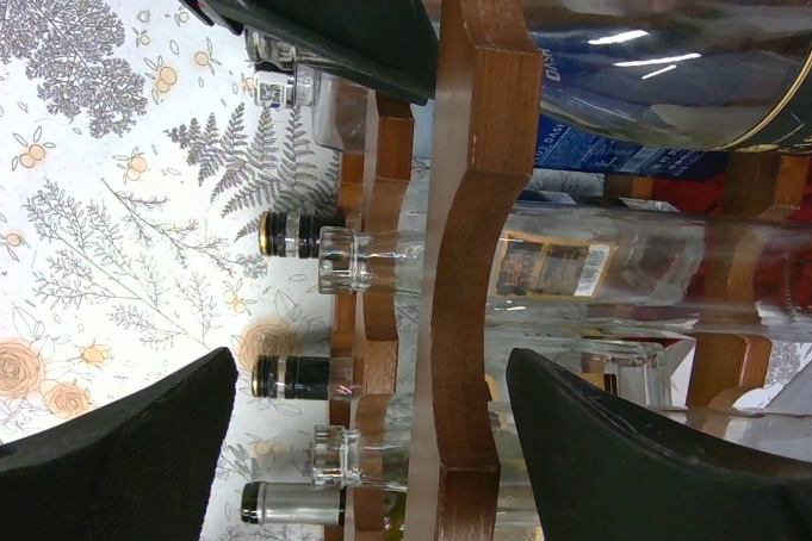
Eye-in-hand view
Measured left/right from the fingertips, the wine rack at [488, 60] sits 2.5 cm to the right.
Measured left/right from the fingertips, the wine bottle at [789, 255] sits 21.2 cm to the right.
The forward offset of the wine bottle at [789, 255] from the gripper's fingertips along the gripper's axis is 10.0 cm.
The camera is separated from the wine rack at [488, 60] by 11.0 cm.
